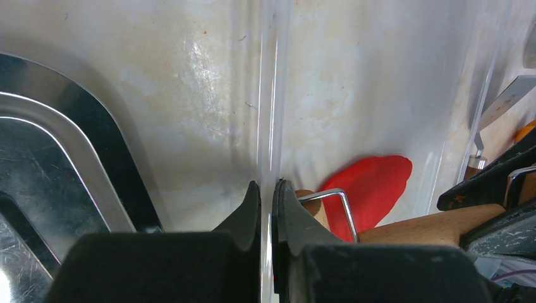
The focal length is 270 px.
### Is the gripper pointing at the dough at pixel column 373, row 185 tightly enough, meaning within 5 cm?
no

